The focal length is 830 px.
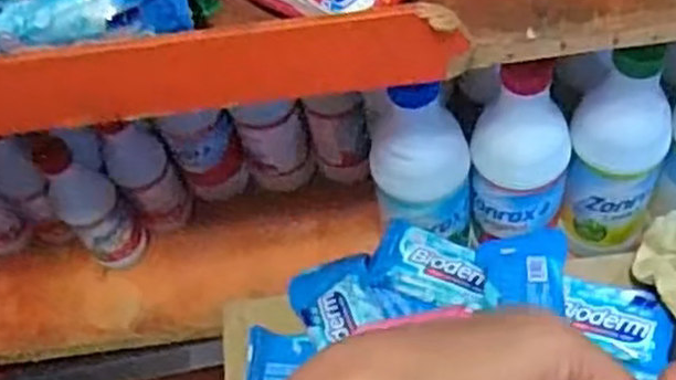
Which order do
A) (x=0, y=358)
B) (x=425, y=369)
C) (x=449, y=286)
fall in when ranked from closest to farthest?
(x=425, y=369) → (x=449, y=286) → (x=0, y=358)

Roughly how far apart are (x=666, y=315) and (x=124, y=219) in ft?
1.319

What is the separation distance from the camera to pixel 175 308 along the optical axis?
0.675 metres

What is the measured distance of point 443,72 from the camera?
16.70 inches

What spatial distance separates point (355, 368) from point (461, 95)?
33.8 centimetres

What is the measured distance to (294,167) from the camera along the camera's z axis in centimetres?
69.5

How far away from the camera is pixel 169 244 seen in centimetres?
70.5

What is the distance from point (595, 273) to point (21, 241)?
45.4cm

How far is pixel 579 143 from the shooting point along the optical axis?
549 mm

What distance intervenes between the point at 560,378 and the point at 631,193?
0.304 meters

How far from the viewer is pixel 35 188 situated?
673 mm

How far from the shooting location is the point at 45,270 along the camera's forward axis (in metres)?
0.701

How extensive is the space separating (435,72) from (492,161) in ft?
0.430

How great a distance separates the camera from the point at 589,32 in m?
0.418

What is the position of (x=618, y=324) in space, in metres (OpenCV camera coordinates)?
(0.180, 0.086, 0.514)

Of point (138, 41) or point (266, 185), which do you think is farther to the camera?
point (266, 185)

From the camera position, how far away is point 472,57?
425mm

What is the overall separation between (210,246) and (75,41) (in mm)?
319

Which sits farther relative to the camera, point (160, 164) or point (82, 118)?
point (160, 164)

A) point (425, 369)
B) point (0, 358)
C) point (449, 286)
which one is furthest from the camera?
point (0, 358)

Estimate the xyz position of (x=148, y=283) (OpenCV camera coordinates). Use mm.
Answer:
(-150, 77, 687)

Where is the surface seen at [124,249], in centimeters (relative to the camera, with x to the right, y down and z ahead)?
(-16.6, 4.8, 67.6)

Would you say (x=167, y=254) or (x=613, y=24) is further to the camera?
(x=167, y=254)
